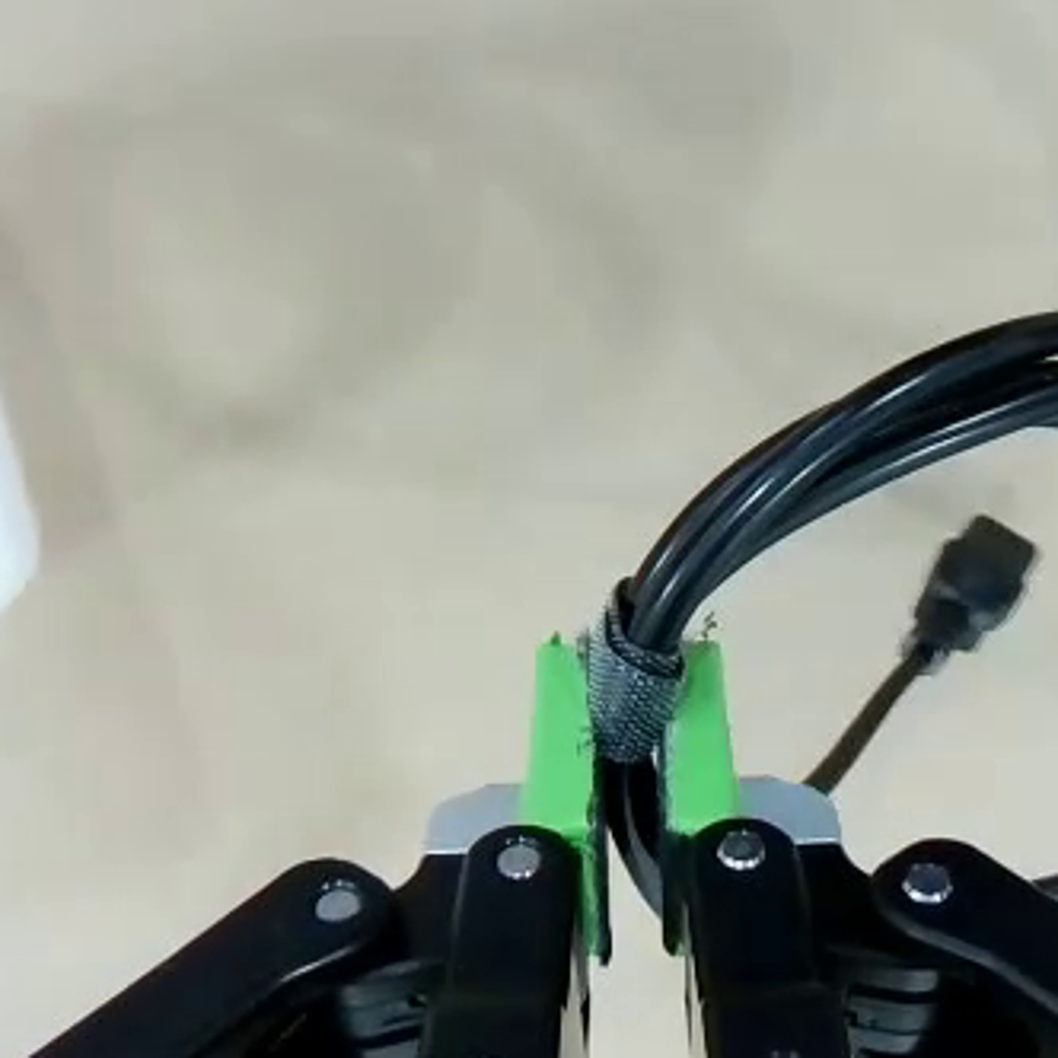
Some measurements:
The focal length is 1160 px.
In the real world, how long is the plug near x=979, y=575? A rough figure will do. The actual length of the plug near x=979, y=575 is close to 5 cm.
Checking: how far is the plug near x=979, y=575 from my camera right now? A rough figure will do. Relative to the camera, the plug near x=979, y=575 sits at a depth of 32 cm.
